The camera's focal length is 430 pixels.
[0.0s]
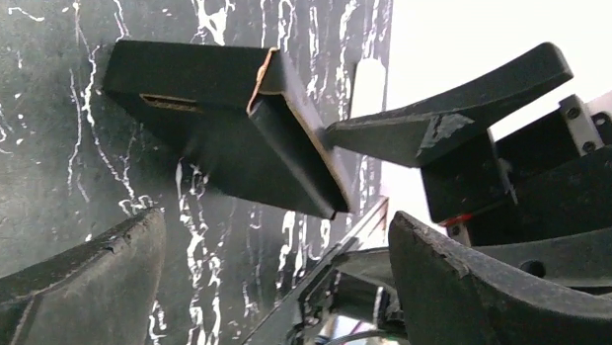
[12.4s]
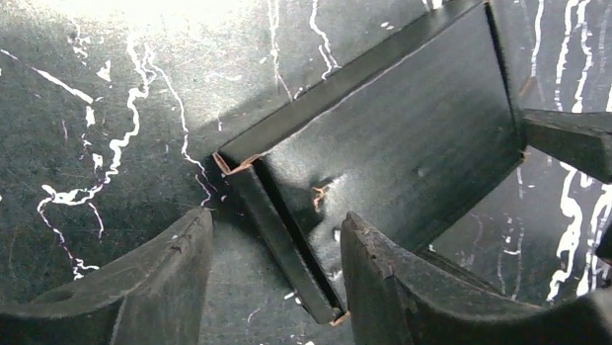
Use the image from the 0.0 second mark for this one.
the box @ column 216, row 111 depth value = 16.5 cm
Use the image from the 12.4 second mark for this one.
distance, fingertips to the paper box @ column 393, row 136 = 5.6 cm
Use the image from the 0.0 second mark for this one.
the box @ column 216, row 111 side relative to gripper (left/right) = Left
